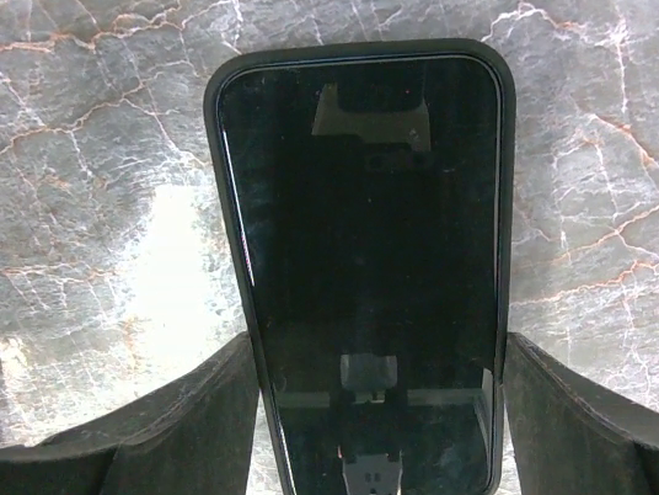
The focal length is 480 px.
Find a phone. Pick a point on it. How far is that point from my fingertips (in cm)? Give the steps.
Where the fingertips would meet: at (384, 344), depth: about 14.9 cm
Phone: at (364, 155), depth: about 12.4 cm
Ahead = object depth - fingertip depth = 12.4 - 14.9 = -2.5 cm
Right of the fingertips: about -0.5 cm
Down from the fingertips: about -5.2 cm
Total distance = sqrt(ahead^2 + right^2 + down^2) = sqrt((-2.5)^2 + (-0.5)^2 + (-5.2)^2) = 5.8 cm
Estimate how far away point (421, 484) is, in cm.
16.6
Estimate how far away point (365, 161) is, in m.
0.124
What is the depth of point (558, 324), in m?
0.157
